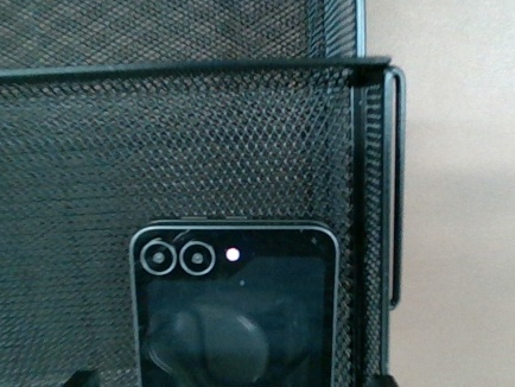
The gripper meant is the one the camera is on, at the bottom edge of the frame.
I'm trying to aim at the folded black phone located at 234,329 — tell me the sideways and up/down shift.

0.2cm left / 2.0cm up

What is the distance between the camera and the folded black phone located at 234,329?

16.3cm

